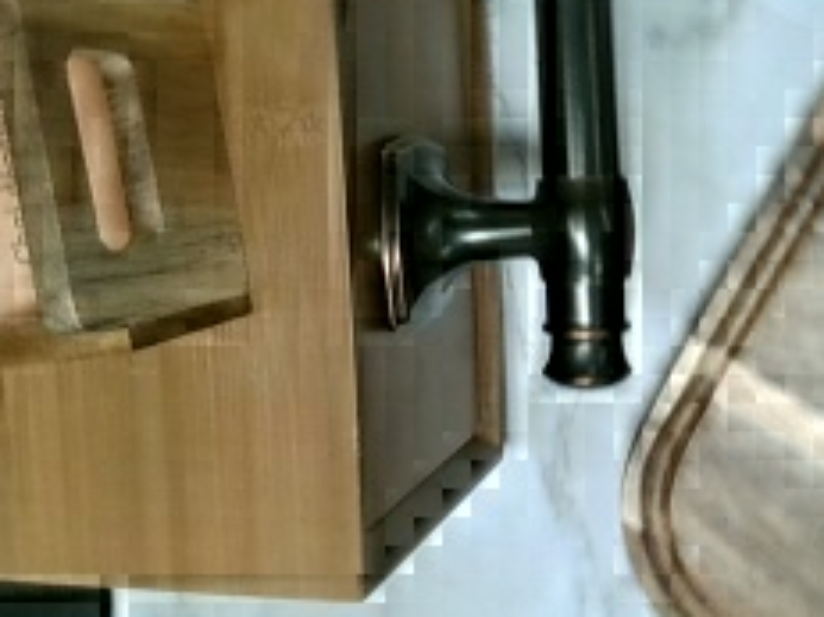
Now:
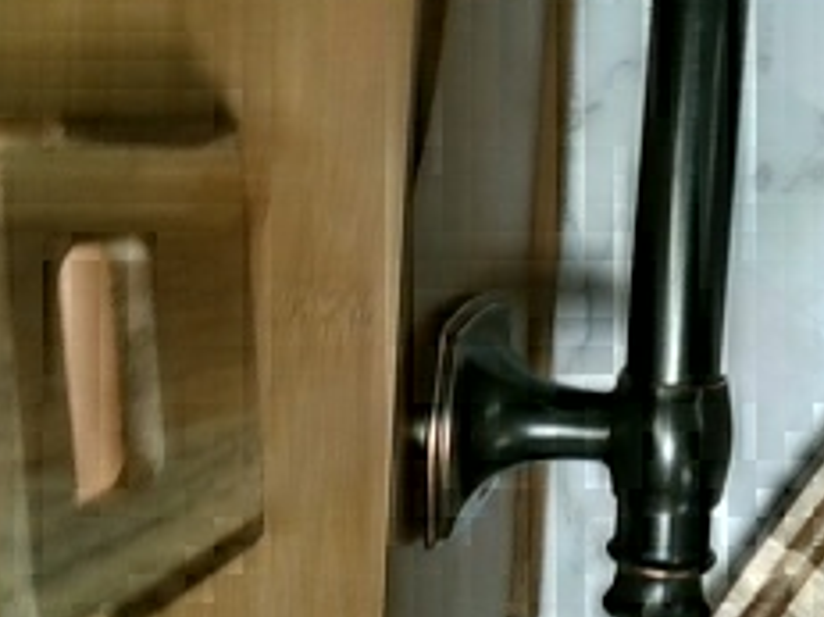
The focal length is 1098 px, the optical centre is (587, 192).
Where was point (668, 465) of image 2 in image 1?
[581, 244]
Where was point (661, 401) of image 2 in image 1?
[571, 199]
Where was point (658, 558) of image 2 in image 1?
[580, 322]
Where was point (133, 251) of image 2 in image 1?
[121, 64]
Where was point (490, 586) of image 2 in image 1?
[456, 401]
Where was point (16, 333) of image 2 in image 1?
[38, 103]
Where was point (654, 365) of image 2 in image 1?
[561, 164]
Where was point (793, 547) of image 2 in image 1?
[711, 344]
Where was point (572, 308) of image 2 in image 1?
[508, 170]
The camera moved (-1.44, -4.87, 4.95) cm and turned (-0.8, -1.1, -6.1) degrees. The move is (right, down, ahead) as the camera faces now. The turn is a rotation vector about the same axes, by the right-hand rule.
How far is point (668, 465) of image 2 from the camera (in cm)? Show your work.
Same point in image 1: (581, 244)
Lens distortion: small
With the camera's turn undone = (581, 244) rotated by (0.8, 1.1, 6.1) degrees = (597, 229)
Parallax in y = 229 - 465 = -236 px
Pixels from centre = 229 - 192 = 37 px
Depth = (focal length * move down - pixels from centre * move ahead) / parallax = (1098 * (-4.87) - 37 * 4.95) / (-236) = (-5347.26 - 183.15) / (-236) = -5530.41 / (-236) = 23.4 cm
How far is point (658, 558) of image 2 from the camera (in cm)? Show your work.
Same point in image 1: (580, 322)
Lens distortion: small
With the camera's turn undone = (580, 322) rotated by (0.8, 1.1, 6.1) degrees = (588, 306)
Parallax in y = 306 - 558 = -252 px
Pixels from centre = 306 - 192 = 114 px
Depth = (focal length * move down - pixels from centre * move ahead) / parallax = (1098 * (-4.87) - 114 * 4.95) / (-252) = (-5347.26 - 564.3) / (-252) = -5911.56 / (-252) = 23.5 cm
